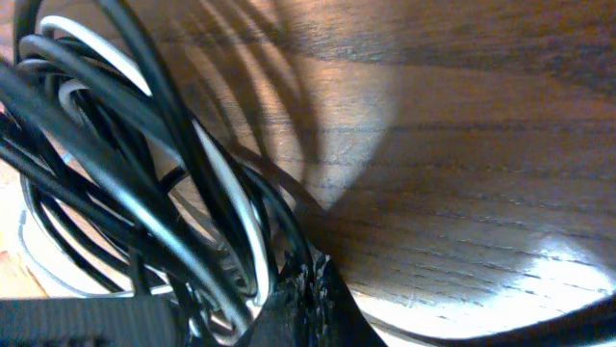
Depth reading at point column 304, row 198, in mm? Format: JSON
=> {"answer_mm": 85}
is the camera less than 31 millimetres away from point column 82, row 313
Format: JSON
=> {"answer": false}
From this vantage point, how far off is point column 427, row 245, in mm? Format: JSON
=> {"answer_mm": 70}
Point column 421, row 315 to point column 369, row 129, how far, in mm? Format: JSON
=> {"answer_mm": 52}
